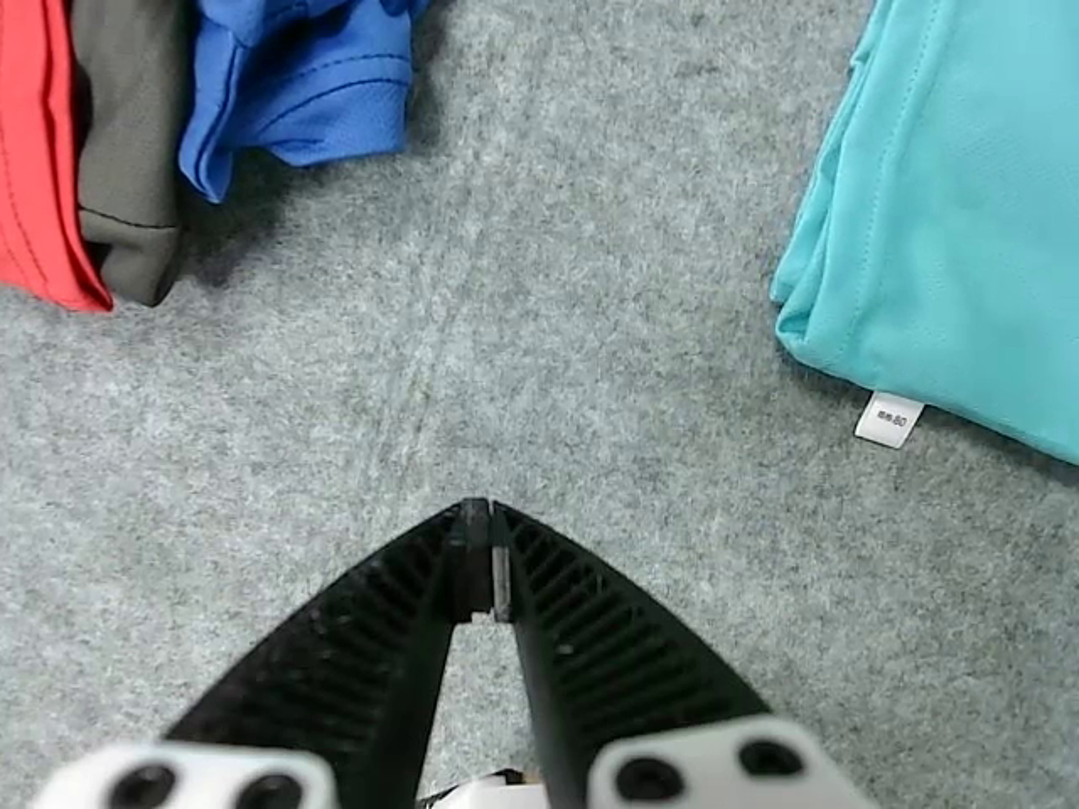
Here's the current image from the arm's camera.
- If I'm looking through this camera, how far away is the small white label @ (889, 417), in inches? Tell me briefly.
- The estimated depth of the small white label @ (889, 417) from the camera is 8.6 inches.
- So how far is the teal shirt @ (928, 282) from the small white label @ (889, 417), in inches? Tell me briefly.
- From the teal shirt @ (928, 282) to the small white label @ (889, 417) it is 1.5 inches.
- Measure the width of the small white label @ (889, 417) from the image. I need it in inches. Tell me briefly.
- Measured across, the small white label @ (889, 417) comes to 0.6 inches.
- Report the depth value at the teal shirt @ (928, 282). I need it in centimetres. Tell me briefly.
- The teal shirt @ (928, 282) is at a depth of 20.3 centimetres.
